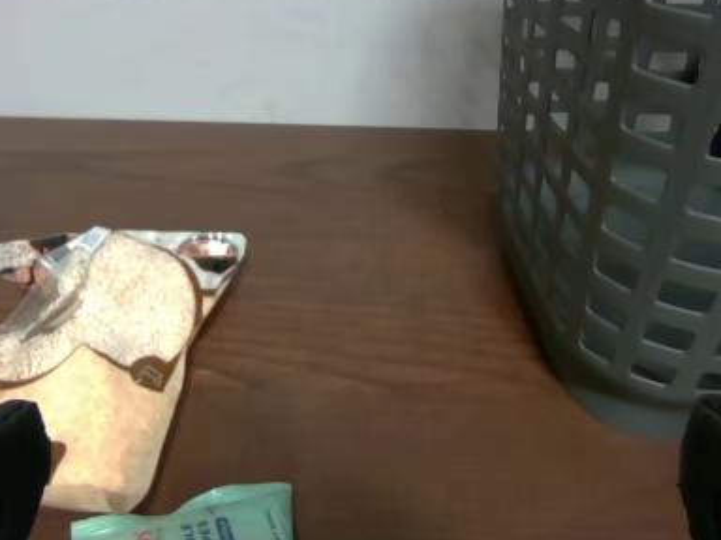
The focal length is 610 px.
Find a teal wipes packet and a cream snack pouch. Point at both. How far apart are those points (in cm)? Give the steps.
Teal wipes packet: pixel (231, 524), depth ≈ 22.6 cm
Cream snack pouch: pixel (81, 355), depth ≈ 30.9 cm
Gap across the image ≈ 10.1 cm
Depth gap = 30.9 - 22.6 = 8.3 cm
Straight-line distance = √(gap across the image² + depth gap²) = √(10.1² + 8.3²) = 13.1 cm
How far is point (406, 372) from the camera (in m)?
0.336
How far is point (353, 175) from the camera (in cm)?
52.7
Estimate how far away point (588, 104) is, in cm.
24.9
